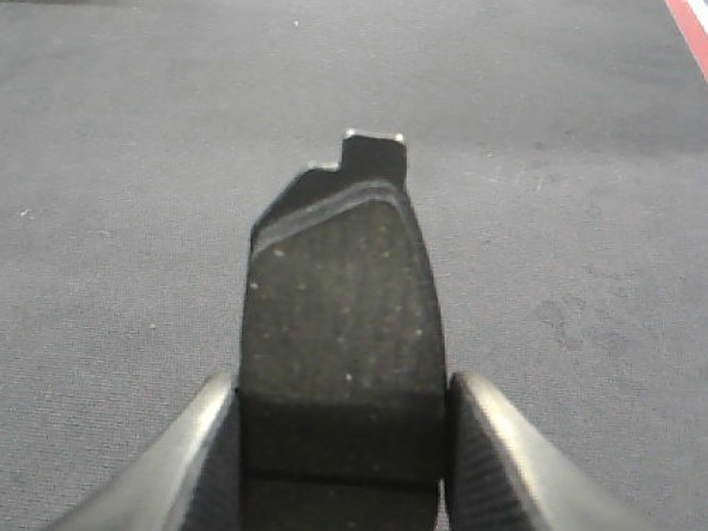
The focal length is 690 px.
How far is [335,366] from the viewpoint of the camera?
0.382ft

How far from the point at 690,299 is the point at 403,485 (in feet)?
1.518

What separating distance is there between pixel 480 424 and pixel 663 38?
0.821 metres

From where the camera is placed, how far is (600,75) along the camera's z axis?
73.4 cm

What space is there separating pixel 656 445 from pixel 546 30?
1.835 ft

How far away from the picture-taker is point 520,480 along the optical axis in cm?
8.6

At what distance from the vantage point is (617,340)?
18.29 inches

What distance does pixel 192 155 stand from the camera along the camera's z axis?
62.7 centimetres

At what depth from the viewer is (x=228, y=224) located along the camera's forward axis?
1.817ft

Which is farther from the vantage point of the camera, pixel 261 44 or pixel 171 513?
pixel 261 44

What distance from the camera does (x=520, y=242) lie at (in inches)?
21.14

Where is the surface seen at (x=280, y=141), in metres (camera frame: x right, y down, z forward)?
(-0.068, -0.116, 0.644)

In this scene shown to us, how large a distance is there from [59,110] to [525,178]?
0.456 m

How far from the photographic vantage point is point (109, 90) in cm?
71.4

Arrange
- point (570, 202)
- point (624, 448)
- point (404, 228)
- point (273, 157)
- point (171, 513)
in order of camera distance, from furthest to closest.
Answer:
1. point (273, 157)
2. point (570, 202)
3. point (624, 448)
4. point (404, 228)
5. point (171, 513)

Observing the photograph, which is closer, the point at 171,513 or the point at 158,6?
the point at 171,513

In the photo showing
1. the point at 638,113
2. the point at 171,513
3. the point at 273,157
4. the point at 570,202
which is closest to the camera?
the point at 171,513

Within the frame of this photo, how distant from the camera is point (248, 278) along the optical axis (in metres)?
0.121

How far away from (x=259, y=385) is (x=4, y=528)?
1.076 feet

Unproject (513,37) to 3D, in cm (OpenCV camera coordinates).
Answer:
(18.4, -26.5, 80.2)

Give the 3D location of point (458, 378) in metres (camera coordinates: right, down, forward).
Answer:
(0.018, 0.019, 0.117)

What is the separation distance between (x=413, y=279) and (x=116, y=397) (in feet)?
1.169

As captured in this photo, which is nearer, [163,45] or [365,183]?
[365,183]
